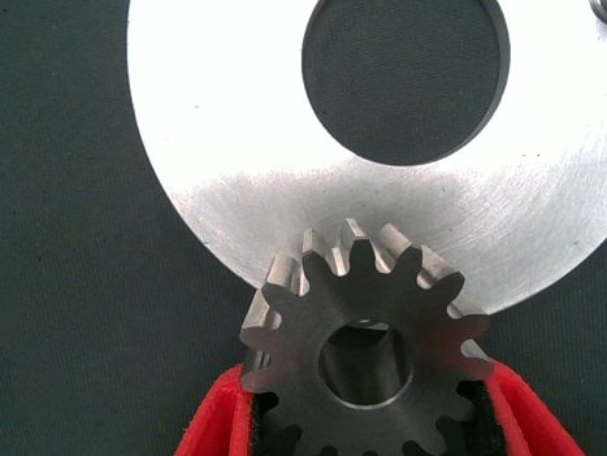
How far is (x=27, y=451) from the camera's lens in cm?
14.8

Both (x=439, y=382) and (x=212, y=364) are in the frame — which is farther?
(x=212, y=364)

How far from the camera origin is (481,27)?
0.126m

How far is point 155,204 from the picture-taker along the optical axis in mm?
136

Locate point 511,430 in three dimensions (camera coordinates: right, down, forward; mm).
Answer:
(30, 29, 70)

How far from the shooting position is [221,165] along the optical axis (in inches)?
5.03

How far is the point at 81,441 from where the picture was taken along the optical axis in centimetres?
14.7

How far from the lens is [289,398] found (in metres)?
0.080

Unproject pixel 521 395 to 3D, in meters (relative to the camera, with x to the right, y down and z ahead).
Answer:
(0.034, 0.026, 0.077)

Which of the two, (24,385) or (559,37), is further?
(24,385)

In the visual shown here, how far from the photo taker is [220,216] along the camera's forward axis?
0.129m

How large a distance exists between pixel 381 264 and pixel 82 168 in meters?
0.094

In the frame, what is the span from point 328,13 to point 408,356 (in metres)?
0.089

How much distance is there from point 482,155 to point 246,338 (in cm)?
7.9

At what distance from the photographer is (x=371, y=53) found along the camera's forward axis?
0.129m

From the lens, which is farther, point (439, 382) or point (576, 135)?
point (576, 135)

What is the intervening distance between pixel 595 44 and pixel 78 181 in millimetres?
135
